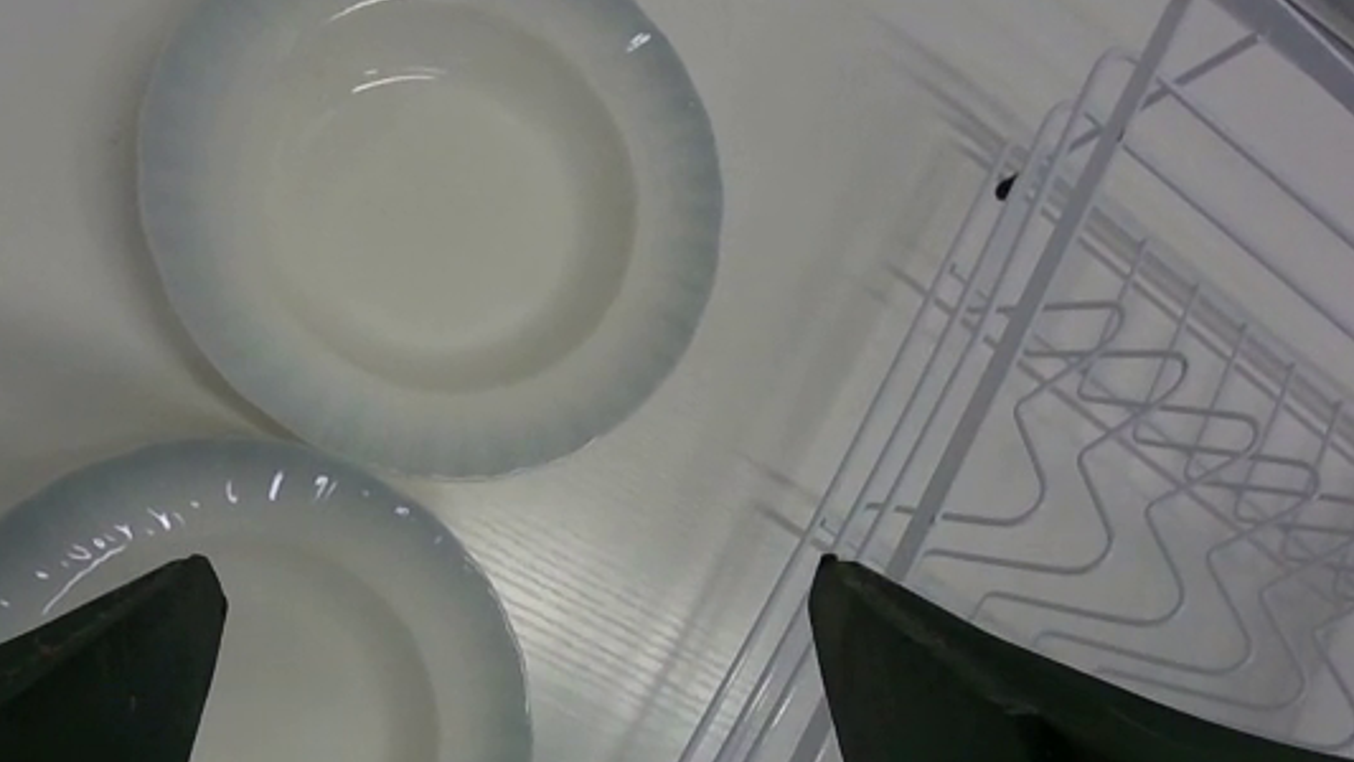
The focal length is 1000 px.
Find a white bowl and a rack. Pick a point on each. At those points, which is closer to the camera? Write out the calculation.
White bowl: pixel (430, 179), depth ≈ 33.3 cm
Rack: pixel (1101, 453), depth ≈ 41.1 cm
Compare the depths: 33.3 < 41.1
Closer to the camera: white bowl
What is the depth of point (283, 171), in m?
0.317
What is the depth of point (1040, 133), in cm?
40.8
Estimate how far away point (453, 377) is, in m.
0.326
